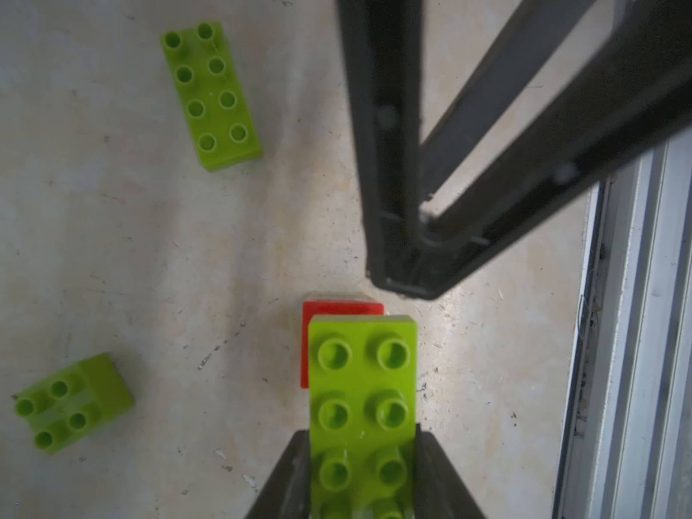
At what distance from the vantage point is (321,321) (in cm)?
7.7

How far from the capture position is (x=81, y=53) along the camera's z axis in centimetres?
15.5

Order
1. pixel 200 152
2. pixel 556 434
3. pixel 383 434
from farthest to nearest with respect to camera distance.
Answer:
1. pixel 556 434
2. pixel 200 152
3. pixel 383 434

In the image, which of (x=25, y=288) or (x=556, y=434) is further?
(x=556, y=434)

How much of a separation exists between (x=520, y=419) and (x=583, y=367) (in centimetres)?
5.2

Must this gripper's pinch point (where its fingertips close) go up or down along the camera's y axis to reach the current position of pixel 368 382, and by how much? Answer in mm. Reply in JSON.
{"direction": "up", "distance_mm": 25}

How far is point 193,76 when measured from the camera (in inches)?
5.78

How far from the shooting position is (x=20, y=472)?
147 mm

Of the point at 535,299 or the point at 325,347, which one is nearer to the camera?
the point at 325,347

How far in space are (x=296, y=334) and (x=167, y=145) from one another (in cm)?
11.5

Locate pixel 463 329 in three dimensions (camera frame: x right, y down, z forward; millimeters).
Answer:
(71, 39, 169)

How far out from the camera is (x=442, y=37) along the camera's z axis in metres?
0.171

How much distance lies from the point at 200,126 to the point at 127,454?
6.41 inches

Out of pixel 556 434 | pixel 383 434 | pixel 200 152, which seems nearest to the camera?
pixel 383 434

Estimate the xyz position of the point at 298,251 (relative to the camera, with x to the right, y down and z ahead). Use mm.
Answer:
(-26, -3, 161)

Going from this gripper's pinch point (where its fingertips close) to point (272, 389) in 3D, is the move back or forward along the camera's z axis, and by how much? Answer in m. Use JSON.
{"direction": "forward", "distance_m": 0.066}

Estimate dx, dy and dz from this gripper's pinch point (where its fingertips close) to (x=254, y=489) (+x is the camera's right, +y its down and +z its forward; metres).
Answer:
(-0.054, 0.064, 0.063)

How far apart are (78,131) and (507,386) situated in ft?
0.881

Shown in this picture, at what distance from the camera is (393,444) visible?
0.075 meters

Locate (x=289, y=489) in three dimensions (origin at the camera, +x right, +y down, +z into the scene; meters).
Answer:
(-0.013, 0.049, 0.063)

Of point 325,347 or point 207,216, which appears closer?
point 325,347

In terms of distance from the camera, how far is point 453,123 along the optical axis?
0.238 ft

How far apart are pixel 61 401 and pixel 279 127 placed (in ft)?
0.526

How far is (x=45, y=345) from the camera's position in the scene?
15.0 cm

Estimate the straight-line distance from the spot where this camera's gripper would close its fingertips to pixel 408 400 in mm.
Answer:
30

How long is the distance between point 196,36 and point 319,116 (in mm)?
66

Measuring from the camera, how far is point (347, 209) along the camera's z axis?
0.164 metres
